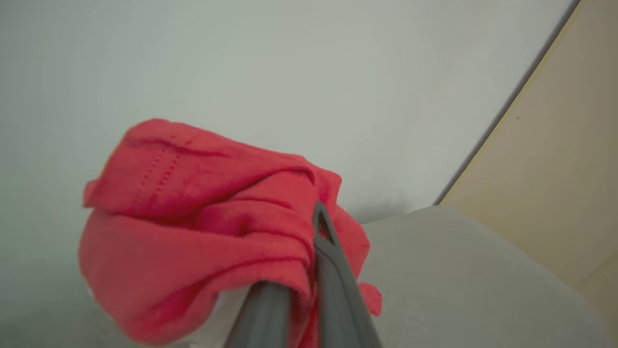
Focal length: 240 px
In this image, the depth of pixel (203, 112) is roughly 27.3 centimeters.
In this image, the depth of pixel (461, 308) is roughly 26.4 centimeters.
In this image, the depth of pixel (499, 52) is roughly 50.2 centimeters.
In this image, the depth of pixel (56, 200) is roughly 24.7 centimeters.
